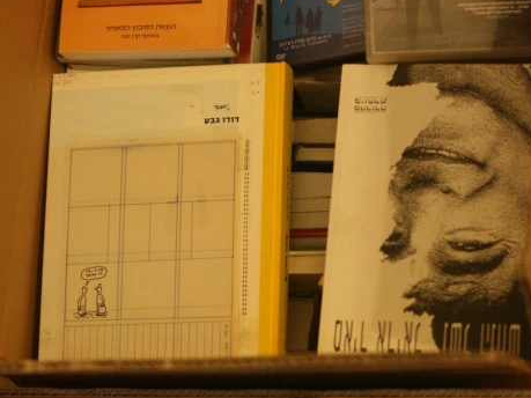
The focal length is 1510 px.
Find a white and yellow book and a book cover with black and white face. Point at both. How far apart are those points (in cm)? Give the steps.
White and yellow book: at (167, 214), depth ≈ 124.5 cm
Book cover with black and white face: at (432, 212), depth ≈ 119.6 cm
Gap in the image plane ≈ 21.4 cm
Depth gap = 124.5 − 119.6 = 4.9 cm
Total distance = √(gap in the image plane² + depth gap²) = √(21.4² + 4.9²) = 22.0 cm
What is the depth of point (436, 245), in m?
1.185
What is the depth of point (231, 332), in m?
1.216
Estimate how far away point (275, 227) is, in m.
1.229
